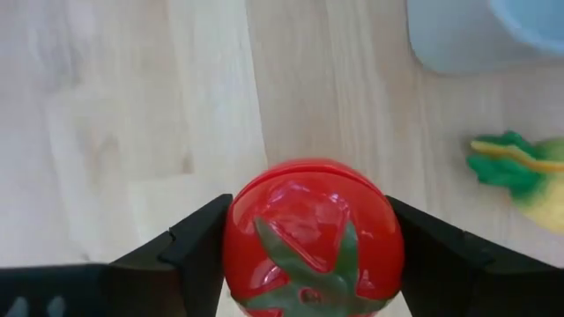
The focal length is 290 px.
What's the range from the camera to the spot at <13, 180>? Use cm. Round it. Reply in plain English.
From the viewpoint of this photo, the spot at <13, 180> is 19 cm away.
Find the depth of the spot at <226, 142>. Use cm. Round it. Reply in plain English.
The image puts the spot at <226, 142> at a depth of 18 cm.
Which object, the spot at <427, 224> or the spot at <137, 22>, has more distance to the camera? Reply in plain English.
As for the spot at <427, 224> and the spot at <137, 22>, the farther away is the spot at <137, 22>.
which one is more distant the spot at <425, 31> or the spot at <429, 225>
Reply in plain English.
Between the spot at <425, 31> and the spot at <429, 225>, the one lying at greater depth is the spot at <425, 31>.
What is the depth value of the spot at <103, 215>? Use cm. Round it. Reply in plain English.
Seen from the camera, the spot at <103, 215> lies at a depth of 19 cm.
